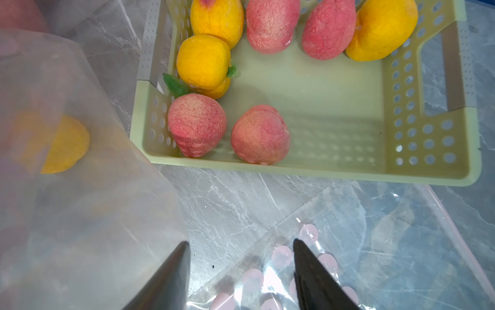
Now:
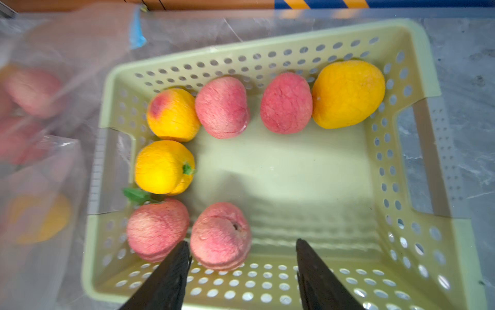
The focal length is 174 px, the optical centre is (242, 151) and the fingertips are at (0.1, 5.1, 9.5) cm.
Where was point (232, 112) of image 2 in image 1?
[291, 14]
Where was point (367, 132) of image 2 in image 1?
[385, 71]
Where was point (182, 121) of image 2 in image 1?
[234, 18]
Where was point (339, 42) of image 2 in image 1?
out of view
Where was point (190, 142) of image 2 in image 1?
[232, 50]
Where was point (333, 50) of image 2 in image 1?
out of view
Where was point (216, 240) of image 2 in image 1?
[271, 124]
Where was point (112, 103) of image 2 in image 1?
out of view
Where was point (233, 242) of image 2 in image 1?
[283, 131]
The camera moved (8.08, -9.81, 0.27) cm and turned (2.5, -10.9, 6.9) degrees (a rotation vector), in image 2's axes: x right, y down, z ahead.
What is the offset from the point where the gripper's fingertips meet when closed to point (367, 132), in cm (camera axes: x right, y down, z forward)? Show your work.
Same point in image 1: (385, 71)
Lens distortion: small
With the camera's turn undone = (385, 71) rotated by (-2.5, 10.9, -6.9) degrees = (434, 44)
Shift in y = 44 - 132 = -88 px
Pixels from centre = 44 - 151 = -107 px
Depth = (focal length * move down - pixels from centre * move ahead) / shift = (174 * (-9.81) - (-107) * 0.27) / (-88) = (-1706.94 - (-28.89)) / (-88) = -1678.05 / (-88) = 19.1 cm
Right of the camera = (x - centre x) * depth / focal length = (367 - 242) * 19.1 / 174 = 13.7 cm
Down from the camera = (y - centre y) * depth / focal length = (132 - 151) * 19.1 / 174 = -2.1 cm
Offset = (right, down, depth) - fingertips = (13.7, -2.1, 19.1) - (0.1, 5.1, 9.5) = (13.6, -7.2, 9.6) cm
Would the fingertips close on that exact spot? no
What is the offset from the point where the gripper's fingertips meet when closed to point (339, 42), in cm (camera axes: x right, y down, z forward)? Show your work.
Same point in image 1: out of view, so can't triangulate
Depth ≈ 15.6 cm
Right of the camera ≈ 8.8 cm
Down from the camera ≈ -9.1 cm
Offset = (right, down, depth) - fingertips = (8.8, -9.1, 15.6) - (0.1, 5.1, 9.5) = (8.7, -14.2, 6.1) cm
Would the fingertips close on that exact spot? no
